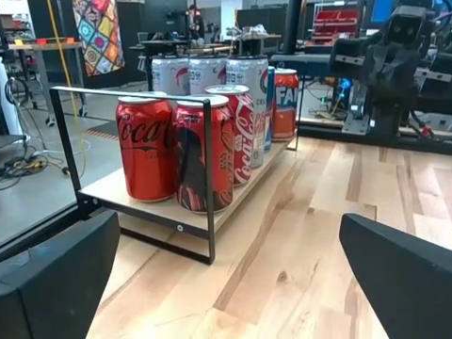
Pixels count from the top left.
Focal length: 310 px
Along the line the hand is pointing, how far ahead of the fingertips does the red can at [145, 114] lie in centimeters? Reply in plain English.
It's 22.6cm.
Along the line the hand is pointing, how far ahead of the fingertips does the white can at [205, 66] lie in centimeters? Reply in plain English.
It's 34.7cm.
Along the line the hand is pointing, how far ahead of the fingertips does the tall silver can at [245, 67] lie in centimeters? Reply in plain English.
It's 31.9cm.
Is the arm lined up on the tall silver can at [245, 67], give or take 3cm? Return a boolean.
False
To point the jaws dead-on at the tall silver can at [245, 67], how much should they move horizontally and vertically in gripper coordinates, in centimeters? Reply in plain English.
The in-plane displacement from the gripper axis to the tall silver can at [245, 67] amounts to 4.3cm to the right and 4.9cm up.
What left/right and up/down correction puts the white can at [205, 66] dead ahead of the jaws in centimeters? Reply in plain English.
The offset is 0.8cm to the left and 4.9cm up.
